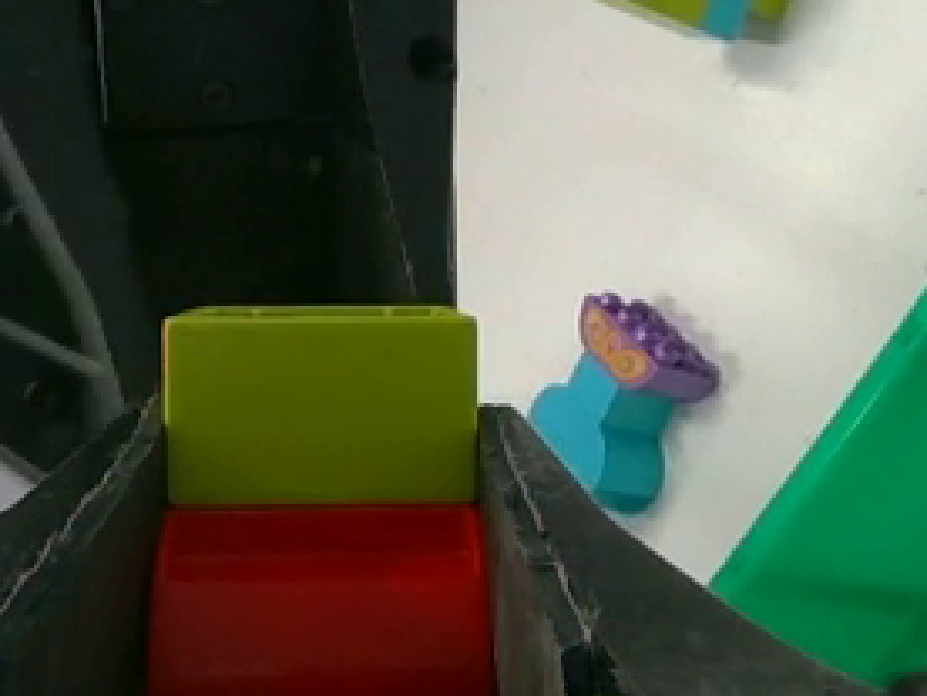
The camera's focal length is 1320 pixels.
1. If you were aiming the camera, would you swing it right or left to put the yellow-green brick @ 293,405 dead centre?
Left.
2. Would tapping the yellow-green brick @ 293,405 from the left move it closer to the middle of the image?
Yes.
3. Treating the image as a 2D array with row 0 at the bottom, is the yellow-green brick @ 293,405 in a higher-numbered row than the red lego @ 307,630?
Yes.
